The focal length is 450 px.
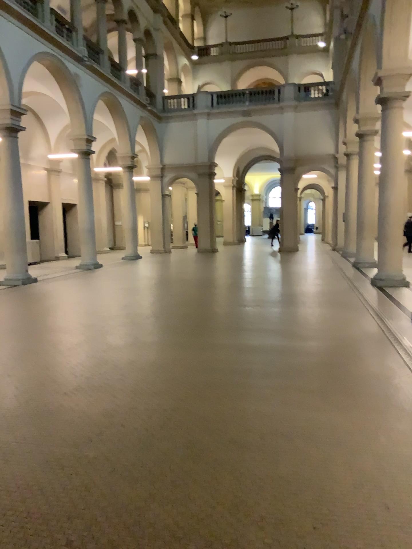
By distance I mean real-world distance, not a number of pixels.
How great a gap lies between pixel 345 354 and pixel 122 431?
107 inches

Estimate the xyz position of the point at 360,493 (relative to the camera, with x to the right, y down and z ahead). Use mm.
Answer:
(865, 1253, 2533)

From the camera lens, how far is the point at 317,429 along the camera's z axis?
3.31m

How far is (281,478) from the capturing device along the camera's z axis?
2697mm

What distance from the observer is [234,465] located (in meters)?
2.84

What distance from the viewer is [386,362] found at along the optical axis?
470 centimetres

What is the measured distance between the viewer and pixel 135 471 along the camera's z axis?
278 centimetres

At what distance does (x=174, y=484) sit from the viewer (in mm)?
2645

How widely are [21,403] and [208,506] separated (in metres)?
2.14

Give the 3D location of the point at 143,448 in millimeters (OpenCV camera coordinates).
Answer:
(-414, 1214, 3070)

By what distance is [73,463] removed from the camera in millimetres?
2893

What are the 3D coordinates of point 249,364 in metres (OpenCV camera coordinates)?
(0.46, 1.01, 4.78)

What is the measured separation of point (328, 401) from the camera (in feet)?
12.5

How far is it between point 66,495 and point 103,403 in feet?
4.26

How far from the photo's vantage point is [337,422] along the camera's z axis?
3.40 metres
